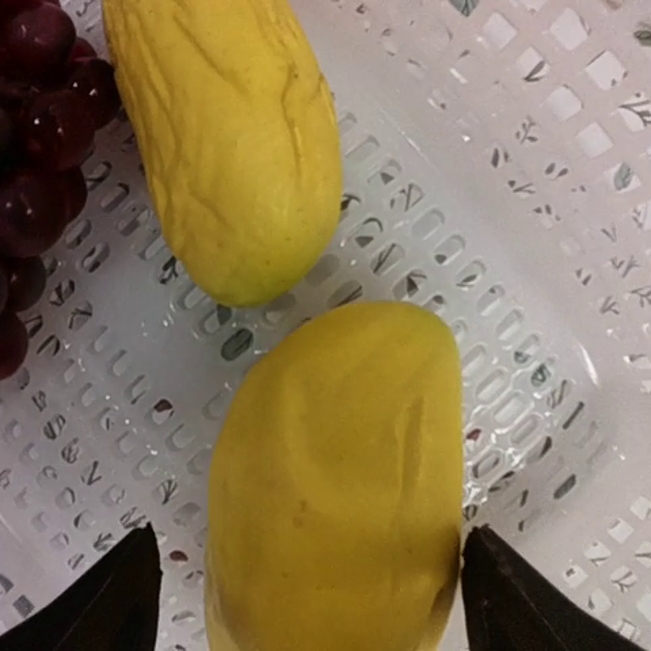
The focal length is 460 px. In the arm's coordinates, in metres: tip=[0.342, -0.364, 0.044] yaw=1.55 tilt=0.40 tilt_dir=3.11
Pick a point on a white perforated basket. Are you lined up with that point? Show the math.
White perforated basket: pixel (535, 227)
Spot straight below the gripper: (311, 553)
Offset right in the picture ≈ 0.068 m
Offset up in the picture ≈ 0.078 m
Picture right, in the arm's axes = (cos(yaw), sin(yaw)) = (cos(1.55), sin(1.55)) = (0.021, 1.000)
Picture up, in the arm's axes = (-sin(yaw), cos(yaw)) = (-1.000, 0.021)
Move = offset right × picture right + offset up × picture up = 0.068 × (0.021, 1.000) + 0.078 × (-1.000, 0.021) = (-0.077, 0.070) m
New position = tip + move = (0.342, -0.364) + (-0.077, 0.070) = (0.265, -0.294) m
Distance to move = √((-0.077)² + 0.070²) = 0.104 m
Lined up (within 0.02 m)? 0.104 ≥ 0.02, so no
